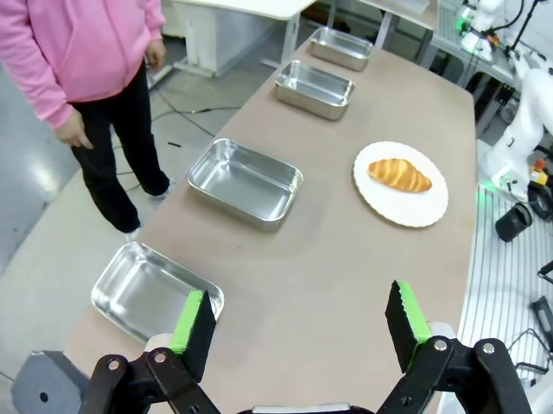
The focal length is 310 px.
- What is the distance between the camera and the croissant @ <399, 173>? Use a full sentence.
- Looking through the camera, the croissant @ <399, 173> is about 60.2 cm away.
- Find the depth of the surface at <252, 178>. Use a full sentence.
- The distance between the lens and the surface at <252, 178> is 60.7 cm.
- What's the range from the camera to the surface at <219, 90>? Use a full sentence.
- From the lens, the surface at <219, 90> is about 212.0 cm away.
